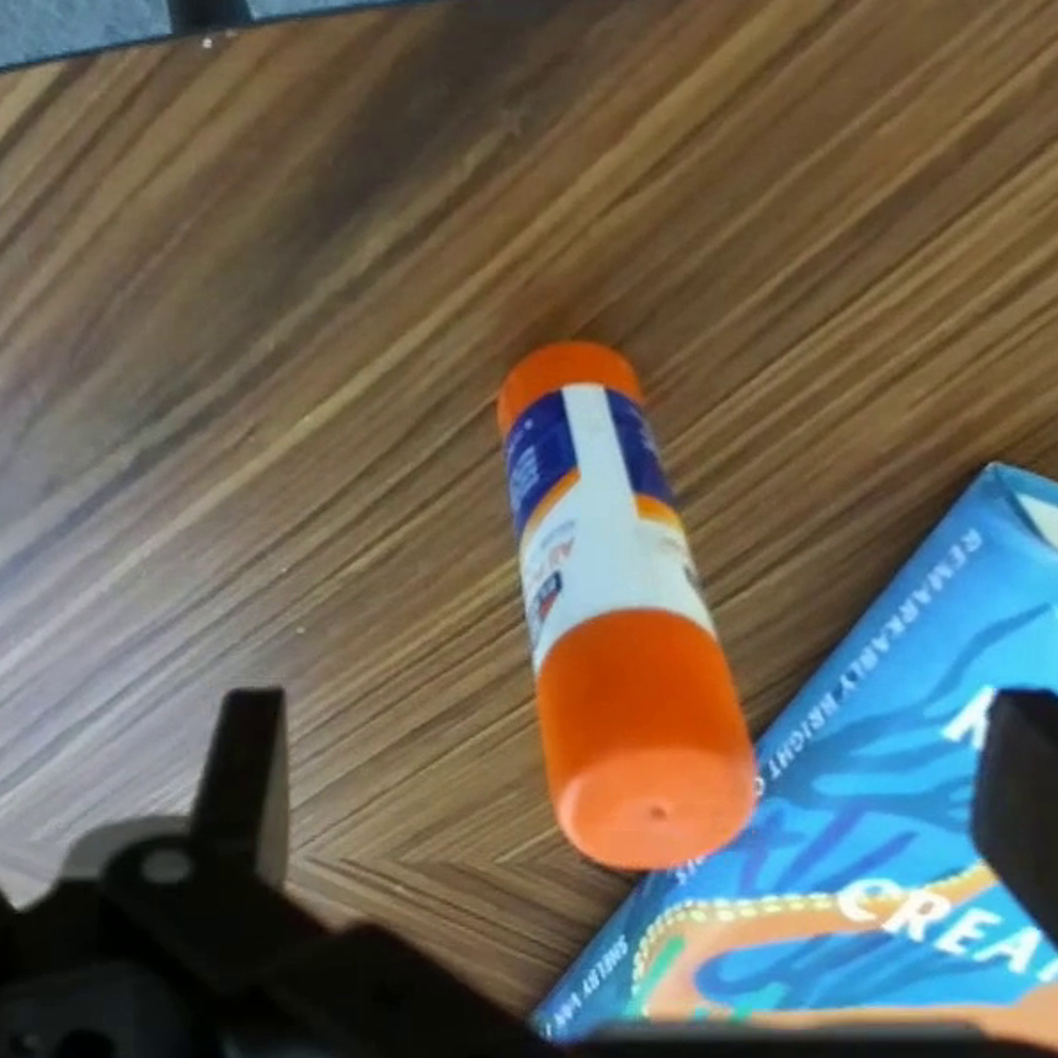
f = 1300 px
Q: Which one is closer up, the glue stick or the desk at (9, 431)? Tell me briefly.
A: I'd say the glue stick.
Q: check: width of the glue stick < 5 centimeters? (Y/N)
A: Y
